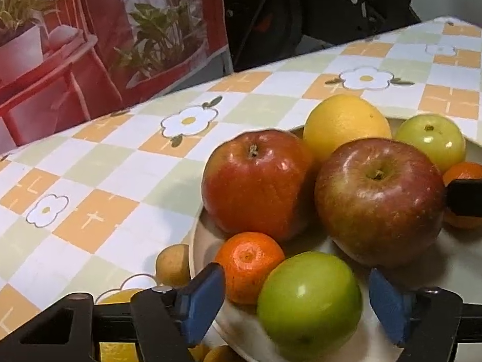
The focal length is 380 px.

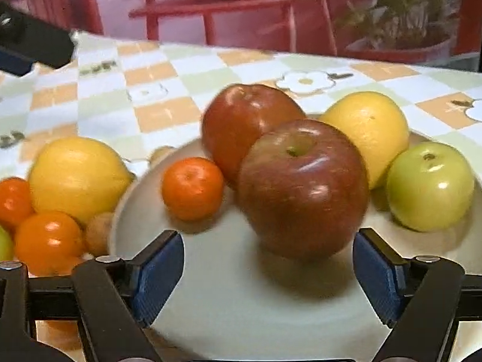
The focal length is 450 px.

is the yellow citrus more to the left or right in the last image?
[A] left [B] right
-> [A] left
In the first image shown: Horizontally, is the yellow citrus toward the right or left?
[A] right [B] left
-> [A] right
